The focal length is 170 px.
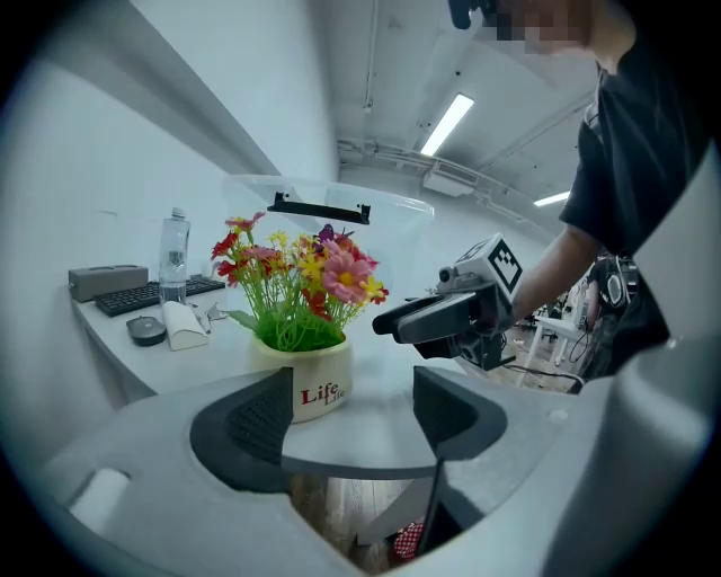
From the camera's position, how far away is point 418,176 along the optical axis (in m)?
3.313

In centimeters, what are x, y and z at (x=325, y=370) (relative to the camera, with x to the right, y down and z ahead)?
(-2.9, 8.0, 14.7)

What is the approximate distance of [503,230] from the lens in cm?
350.7

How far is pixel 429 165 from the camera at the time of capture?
9.122 feet

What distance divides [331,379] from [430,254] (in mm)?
3902

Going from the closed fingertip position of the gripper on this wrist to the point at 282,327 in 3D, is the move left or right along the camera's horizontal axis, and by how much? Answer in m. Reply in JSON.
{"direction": "left", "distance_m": 0.072}

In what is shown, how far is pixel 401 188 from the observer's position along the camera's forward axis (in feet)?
11.113

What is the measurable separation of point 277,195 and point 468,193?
13.361 ft

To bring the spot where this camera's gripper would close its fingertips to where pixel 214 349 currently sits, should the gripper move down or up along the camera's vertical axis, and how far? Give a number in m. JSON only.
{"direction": "down", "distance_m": 0.051}

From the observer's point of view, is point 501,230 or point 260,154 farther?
point 501,230

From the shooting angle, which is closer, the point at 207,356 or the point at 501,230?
the point at 207,356

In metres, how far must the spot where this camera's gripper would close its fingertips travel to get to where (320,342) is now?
0.064

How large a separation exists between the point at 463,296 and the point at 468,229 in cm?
441.9

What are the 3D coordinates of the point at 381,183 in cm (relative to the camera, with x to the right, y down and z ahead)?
(54.6, -221.7, 337.2)

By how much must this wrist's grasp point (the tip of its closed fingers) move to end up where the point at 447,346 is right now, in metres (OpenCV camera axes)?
(0.111, 0.027, 0.088)

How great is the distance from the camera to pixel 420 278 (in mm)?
3655

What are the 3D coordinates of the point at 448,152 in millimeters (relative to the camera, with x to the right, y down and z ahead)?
(1834, -2617, 2621)

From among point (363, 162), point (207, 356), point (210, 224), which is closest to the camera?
point (207, 356)

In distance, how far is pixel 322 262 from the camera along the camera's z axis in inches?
3.97

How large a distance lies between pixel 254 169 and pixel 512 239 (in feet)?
18.159

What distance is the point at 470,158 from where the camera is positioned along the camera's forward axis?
257.1cm

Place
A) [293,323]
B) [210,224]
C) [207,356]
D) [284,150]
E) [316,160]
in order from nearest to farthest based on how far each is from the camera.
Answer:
[293,323], [207,356], [210,224], [284,150], [316,160]

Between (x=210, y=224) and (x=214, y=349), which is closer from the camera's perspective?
(x=214, y=349)

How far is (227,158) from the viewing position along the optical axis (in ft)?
2.189

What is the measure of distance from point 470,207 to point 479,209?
0.919ft

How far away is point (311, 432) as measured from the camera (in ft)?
0.423

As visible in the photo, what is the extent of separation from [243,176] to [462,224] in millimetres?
4386
